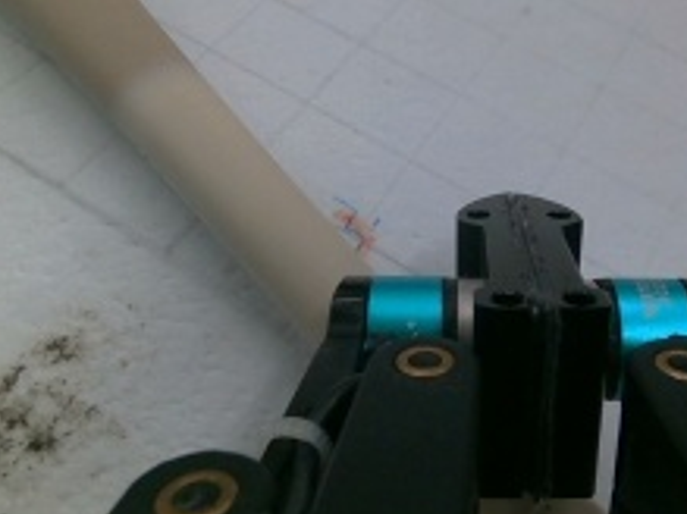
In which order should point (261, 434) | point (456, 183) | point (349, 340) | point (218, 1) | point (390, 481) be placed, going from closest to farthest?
point (390, 481), point (349, 340), point (261, 434), point (456, 183), point (218, 1)

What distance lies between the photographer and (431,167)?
0.128 m

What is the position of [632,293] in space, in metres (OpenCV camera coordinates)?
(0.033, 0.004, 0.075)

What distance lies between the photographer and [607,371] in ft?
0.241

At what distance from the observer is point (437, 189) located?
126mm

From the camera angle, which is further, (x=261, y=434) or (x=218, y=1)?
(x=218, y=1)

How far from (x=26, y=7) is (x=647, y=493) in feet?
0.448

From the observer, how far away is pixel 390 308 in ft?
0.259

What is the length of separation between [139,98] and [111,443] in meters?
0.059

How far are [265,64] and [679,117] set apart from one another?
8.7 centimetres

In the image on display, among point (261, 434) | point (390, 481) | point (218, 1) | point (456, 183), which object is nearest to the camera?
point (390, 481)

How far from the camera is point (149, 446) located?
106 mm

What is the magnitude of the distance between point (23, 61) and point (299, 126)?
5.5cm

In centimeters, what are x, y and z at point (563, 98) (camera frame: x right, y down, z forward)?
(4.6, -3.3, 13.6)

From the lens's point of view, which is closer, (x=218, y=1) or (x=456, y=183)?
(x=456, y=183)

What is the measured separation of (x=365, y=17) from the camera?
0.480ft

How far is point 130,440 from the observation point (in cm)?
10.6

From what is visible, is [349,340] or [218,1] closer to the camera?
[349,340]

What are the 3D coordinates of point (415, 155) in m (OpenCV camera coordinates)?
(0.014, -0.020, 0.130)

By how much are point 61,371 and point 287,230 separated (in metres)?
0.042

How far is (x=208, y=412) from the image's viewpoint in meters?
0.108

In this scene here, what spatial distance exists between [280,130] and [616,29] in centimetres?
7.9

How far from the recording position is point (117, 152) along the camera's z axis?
0.130 metres
